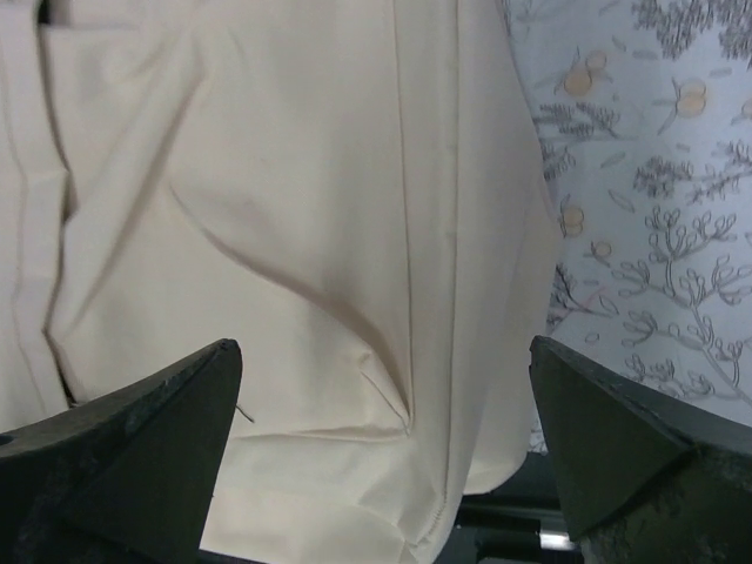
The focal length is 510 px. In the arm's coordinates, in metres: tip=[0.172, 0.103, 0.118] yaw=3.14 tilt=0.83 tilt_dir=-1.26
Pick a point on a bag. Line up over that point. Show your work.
Bag: at (273, 212)
Where the gripper would land: (429, 321)
Offset right in the picture ≈ -0.064 m
Offset up in the picture ≈ 0.044 m
Picture right, in the arm's axes = (cos(yaw), sin(yaw)) = (cos(3.14), sin(3.14)) = (-1.000, 0.002)
Picture up, in the arm's axes = (-sin(yaw), cos(yaw)) = (-0.002, -1.000)
Move = offset right × picture right + offset up × picture up = -0.064 × (-1.000, 0.002) + 0.044 × (-0.002, -1.000) = (0.064, -0.044) m
Target = tip + move = (0.172, 0.103) + (0.064, -0.044) = (0.236, 0.059) m
Length of the move = √(0.064² + (-0.044)²) = 0.078 m
Lined up to begin with (within 0.02 m)? 0.078 ≥ 0.02, so no
